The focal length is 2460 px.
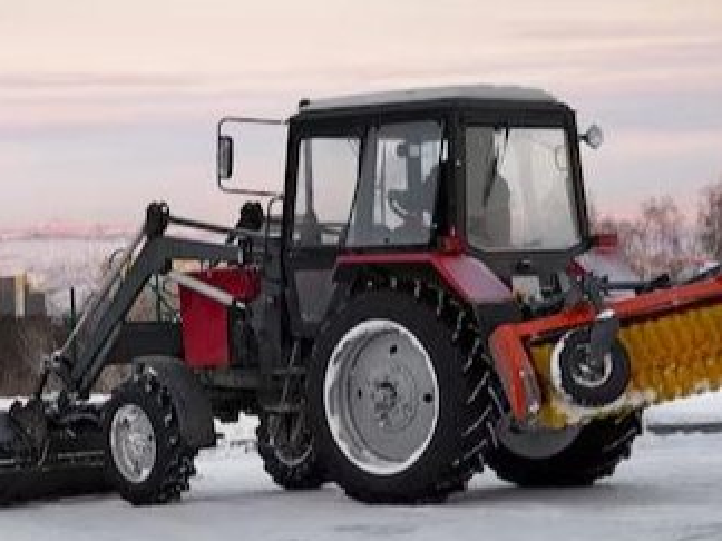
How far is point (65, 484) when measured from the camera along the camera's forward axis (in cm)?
1633

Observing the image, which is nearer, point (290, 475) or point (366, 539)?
point (366, 539)

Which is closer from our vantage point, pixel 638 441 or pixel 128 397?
pixel 128 397

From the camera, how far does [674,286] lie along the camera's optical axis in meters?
15.4

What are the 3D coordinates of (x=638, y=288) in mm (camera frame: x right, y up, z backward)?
(1730, -111, -15336)

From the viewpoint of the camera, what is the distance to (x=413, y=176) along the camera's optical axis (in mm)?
15383

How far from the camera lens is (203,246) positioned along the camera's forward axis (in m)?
16.5

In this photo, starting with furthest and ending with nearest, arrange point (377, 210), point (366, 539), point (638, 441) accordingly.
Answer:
point (638, 441)
point (377, 210)
point (366, 539)

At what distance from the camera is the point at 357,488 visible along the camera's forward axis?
15.0 m

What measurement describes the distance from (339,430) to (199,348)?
1628mm

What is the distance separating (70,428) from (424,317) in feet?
9.79

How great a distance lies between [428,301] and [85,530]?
2.48m

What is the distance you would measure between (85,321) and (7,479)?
4.70 feet

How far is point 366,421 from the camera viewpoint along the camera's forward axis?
15.2 m

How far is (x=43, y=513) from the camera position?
15.5 metres

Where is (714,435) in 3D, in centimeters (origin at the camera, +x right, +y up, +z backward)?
(318, -148, -2214)

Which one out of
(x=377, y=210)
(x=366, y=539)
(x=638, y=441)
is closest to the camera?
(x=366, y=539)

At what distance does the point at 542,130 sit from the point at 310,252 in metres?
1.68

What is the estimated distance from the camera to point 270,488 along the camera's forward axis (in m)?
17.1

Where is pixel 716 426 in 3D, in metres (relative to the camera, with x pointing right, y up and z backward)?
(3.36, -1.47, -23.27)

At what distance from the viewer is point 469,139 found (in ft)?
50.1

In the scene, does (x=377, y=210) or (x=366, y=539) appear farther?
(x=377, y=210)

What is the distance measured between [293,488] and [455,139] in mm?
2989
